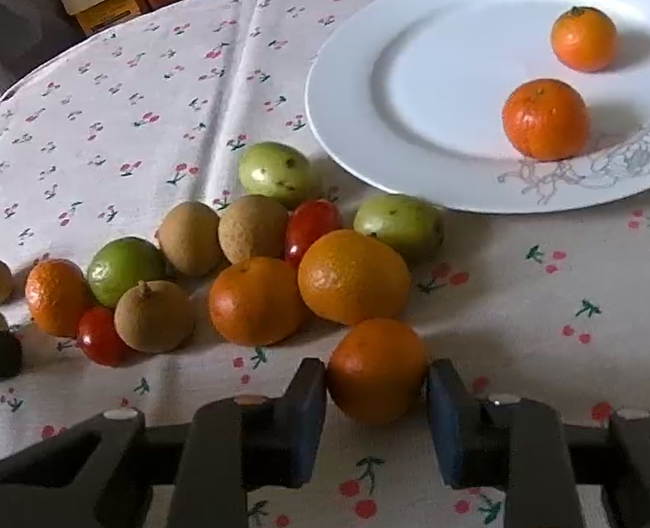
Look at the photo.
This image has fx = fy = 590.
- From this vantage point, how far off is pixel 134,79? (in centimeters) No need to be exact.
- Its depth is about 38 cm.
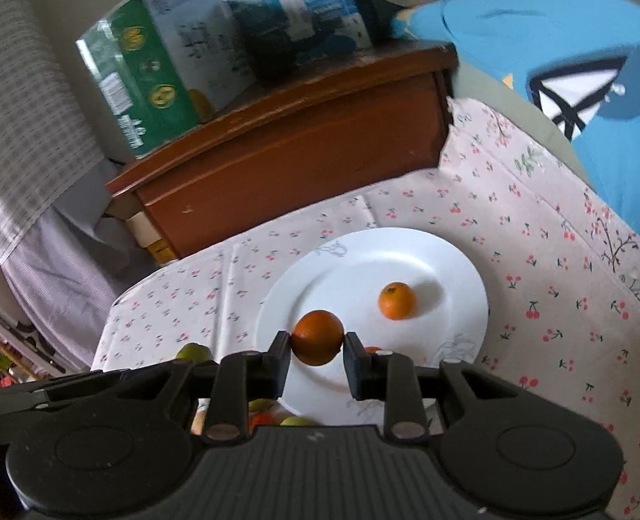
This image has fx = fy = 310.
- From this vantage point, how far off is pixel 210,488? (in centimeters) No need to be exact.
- Its depth is about 4 cm.
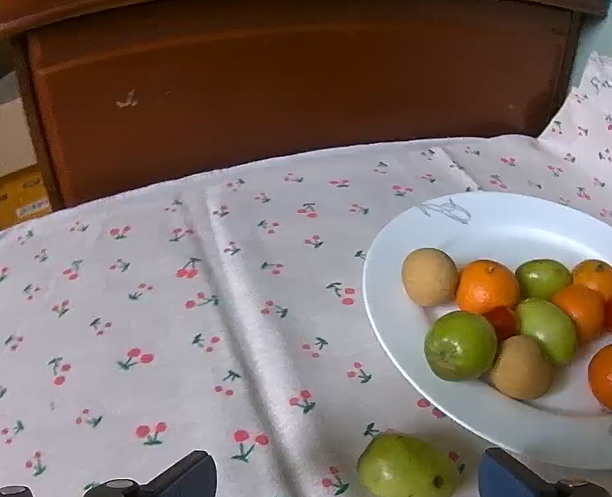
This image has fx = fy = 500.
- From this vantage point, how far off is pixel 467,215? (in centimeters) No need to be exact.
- Its depth is about 30 cm.
